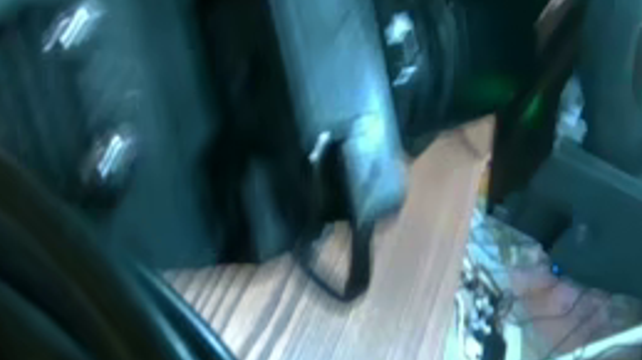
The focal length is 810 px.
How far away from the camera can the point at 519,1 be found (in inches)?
7.68

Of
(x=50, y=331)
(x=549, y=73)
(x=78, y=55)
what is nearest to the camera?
(x=50, y=331)

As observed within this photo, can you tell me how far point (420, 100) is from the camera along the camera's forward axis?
0.623ft

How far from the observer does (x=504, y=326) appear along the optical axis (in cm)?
261.5

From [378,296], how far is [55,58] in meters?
0.475

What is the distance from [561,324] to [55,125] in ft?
8.604

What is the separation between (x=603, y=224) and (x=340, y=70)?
0.097 meters

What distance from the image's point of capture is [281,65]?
129 millimetres

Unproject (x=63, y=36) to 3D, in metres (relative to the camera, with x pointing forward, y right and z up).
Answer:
(0.120, -0.038, 0.021)

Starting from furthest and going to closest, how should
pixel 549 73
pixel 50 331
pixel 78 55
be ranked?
pixel 549 73
pixel 78 55
pixel 50 331

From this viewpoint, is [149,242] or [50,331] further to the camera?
[149,242]

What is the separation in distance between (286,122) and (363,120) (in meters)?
0.013

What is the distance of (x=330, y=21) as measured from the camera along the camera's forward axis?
0.132 meters

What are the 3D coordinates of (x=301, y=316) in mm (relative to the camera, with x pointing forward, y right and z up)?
(498, -12, -85)

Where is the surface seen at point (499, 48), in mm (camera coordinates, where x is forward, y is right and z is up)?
(201, 44, 32)

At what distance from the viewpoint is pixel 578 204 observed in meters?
0.197

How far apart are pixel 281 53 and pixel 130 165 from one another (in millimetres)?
30

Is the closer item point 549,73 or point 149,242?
point 149,242

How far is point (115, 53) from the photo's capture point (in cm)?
12.5

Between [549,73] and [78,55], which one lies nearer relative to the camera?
[78,55]

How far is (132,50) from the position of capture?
126 millimetres

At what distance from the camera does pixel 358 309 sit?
55.1 cm
